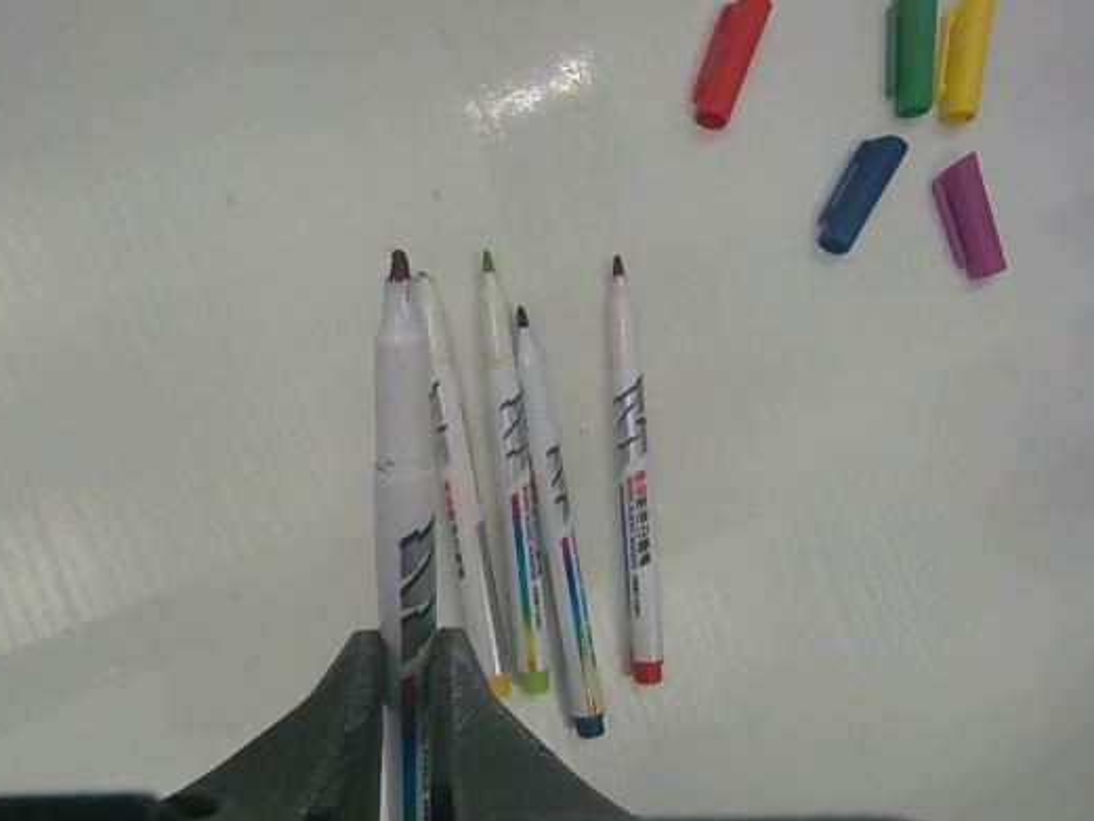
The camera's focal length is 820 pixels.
Q1. For a person standing where the camera is and facing the same way, which hand, left or right, is farther from the purple cap at column 960, row 190? Return JSON.
A1. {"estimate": "left"}

Q2. Taking x to grow rightward, would the offset dx = x_object - x_centre for the purple cap at column 960, row 190 be positive or negative? Return JSON.
A2. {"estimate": "positive"}

